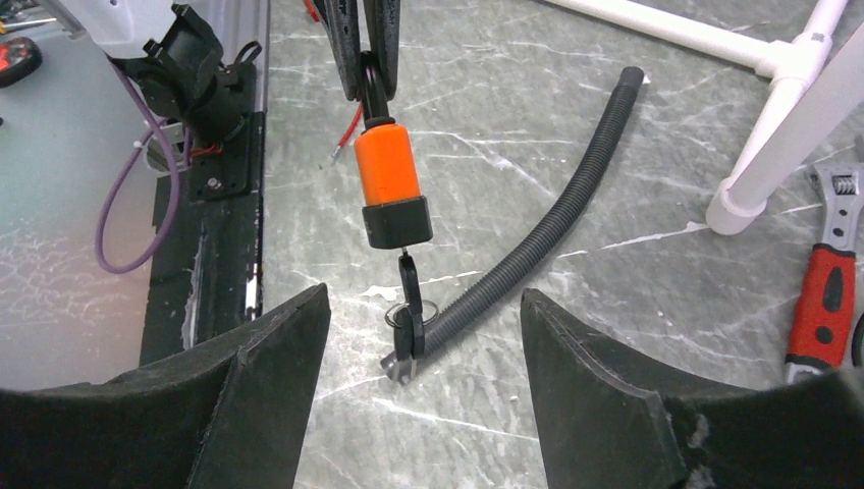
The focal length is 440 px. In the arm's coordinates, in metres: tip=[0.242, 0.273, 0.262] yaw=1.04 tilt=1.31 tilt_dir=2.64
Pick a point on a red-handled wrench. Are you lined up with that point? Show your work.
Red-handled wrench: pixel (826, 301)
Spot straight below the gripper: (476, 390)
Error right in the picture ≈ 0.283 m
Error up in the picture ≈ 0.059 m
Picture right, in the arm's axes = (cos(yaw), sin(yaw)) = (cos(1.04), sin(1.04)) = (0.506, 0.862)
Picture up, in the arm's axes = (-sin(yaw), cos(yaw)) = (-0.862, 0.506)
Move = error right × picture right + error up × picture up = 0.283 × (0.506, 0.862) + 0.059 × (-0.862, 0.506) = (0.092, 0.274) m
Goal = tip + move = (0.242, 0.273) + (0.092, 0.274) = (0.334, 0.547) m
Distance to move = √(0.092² + 0.274²) = 0.289 m
Lined up (within 0.02 m)? 0.289 ≥ 0.02, so no
